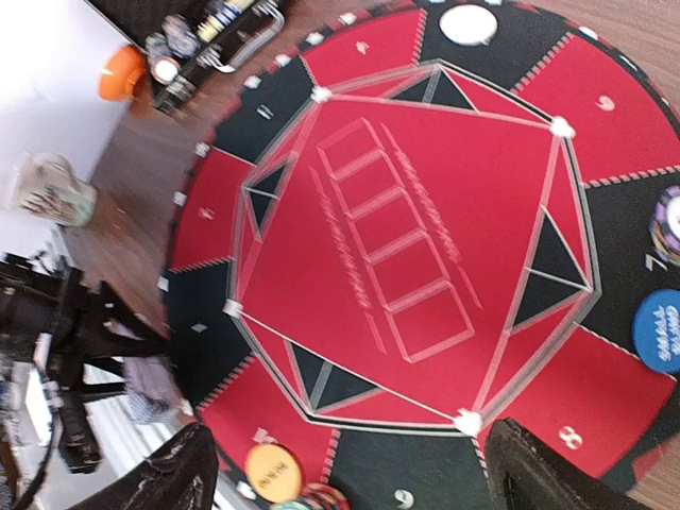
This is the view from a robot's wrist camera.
Tell me the distance from the viewpoint to the point at (311,293). I need it in millimetres.
262 millimeters

Compute the depth of the point at (350,356) in camera coordinates. I need it in millimetres.
237 millimeters

Work out which of the point at (452,124) and the point at (652,172) is closer to the camera.
The point at (652,172)

Answer this for the image: the point at (260,111) closer to the camera than the point at (524,136)?
Nope

From the camera, how far is the point at (417,274)? I need it in millimetres.
232 millimeters

